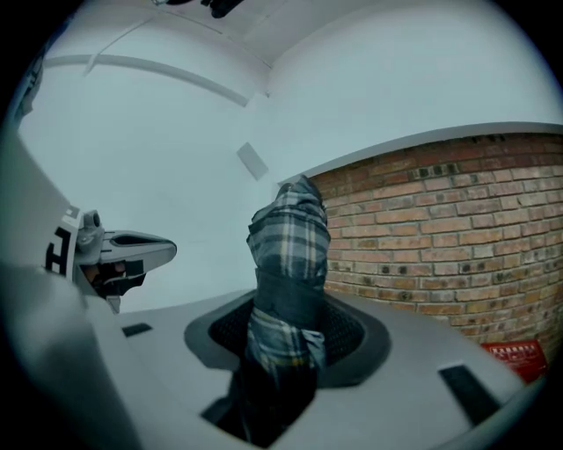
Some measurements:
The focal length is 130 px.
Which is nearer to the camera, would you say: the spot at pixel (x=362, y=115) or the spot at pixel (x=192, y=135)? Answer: Measured from the camera, the closer of the spot at pixel (x=362, y=115) and the spot at pixel (x=192, y=135) is the spot at pixel (x=362, y=115).
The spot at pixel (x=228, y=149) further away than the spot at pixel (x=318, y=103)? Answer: Yep
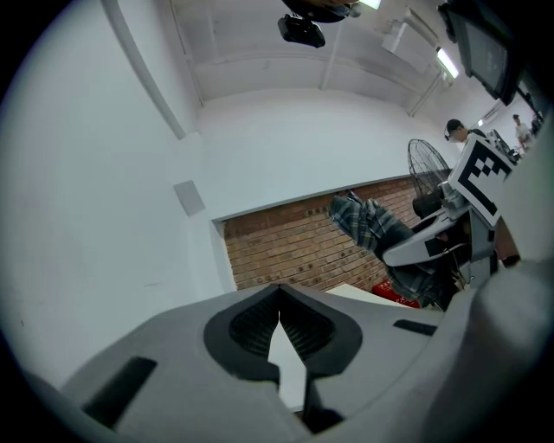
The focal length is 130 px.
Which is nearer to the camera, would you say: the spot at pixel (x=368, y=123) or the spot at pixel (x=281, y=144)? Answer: Measured from the camera, the closer of the spot at pixel (x=368, y=123) and the spot at pixel (x=281, y=144) is the spot at pixel (x=281, y=144).
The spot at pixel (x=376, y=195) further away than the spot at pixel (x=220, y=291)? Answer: Yep
